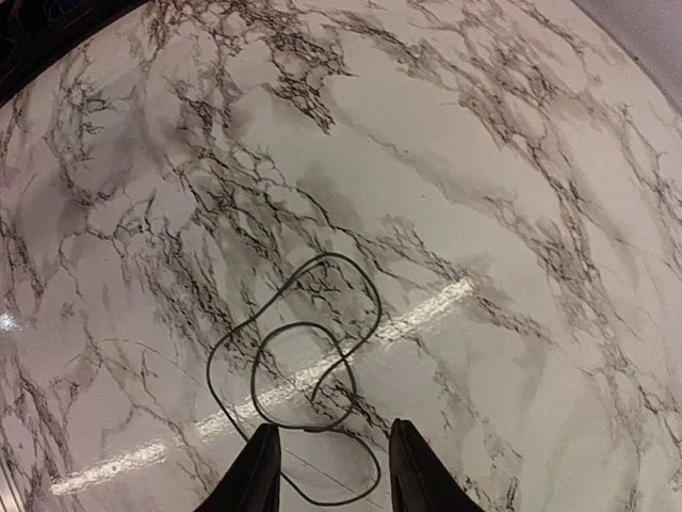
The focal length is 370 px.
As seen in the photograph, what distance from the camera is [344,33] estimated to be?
0.893 ft

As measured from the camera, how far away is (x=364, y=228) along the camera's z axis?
0.731 feet

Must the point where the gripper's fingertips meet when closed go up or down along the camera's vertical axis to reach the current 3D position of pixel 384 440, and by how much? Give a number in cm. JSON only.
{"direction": "down", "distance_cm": 5.3}

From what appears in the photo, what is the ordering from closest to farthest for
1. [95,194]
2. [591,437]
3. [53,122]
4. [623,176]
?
[591,437] → [623,176] → [95,194] → [53,122]

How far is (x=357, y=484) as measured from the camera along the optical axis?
182mm

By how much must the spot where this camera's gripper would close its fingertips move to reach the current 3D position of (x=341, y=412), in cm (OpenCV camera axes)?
(0.4, 3.8, 10.1)

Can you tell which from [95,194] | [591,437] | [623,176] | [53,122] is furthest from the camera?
[53,122]

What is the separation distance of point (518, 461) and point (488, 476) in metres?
0.020

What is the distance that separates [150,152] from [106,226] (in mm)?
68

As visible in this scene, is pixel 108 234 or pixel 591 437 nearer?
pixel 591 437

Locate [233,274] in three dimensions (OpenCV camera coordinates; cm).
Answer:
(-6.1, 1.3, 22.3)

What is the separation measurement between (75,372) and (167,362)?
0.282 ft

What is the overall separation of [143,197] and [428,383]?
0.232m

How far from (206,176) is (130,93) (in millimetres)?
138

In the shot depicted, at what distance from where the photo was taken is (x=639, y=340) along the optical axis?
184 mm

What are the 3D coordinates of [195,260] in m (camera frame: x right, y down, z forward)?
(-0.089, 0.005, 0.228)

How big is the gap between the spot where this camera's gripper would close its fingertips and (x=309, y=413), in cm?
11.1

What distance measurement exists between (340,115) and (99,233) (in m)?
0.201

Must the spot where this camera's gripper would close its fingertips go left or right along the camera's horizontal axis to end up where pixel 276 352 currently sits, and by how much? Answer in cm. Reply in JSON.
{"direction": "left", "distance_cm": 3.3}

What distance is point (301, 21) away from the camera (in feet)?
0.925

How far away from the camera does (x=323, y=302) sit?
8.39 inches

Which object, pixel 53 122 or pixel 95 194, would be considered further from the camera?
pixel 53 122

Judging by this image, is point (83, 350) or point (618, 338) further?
point (83, 350)

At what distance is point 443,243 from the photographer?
216 mm

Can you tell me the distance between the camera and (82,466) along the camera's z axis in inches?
7.65

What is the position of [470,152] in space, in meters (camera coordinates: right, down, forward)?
(0.094, -0.069, 0.231)

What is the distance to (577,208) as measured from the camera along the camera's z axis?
0.213 metres
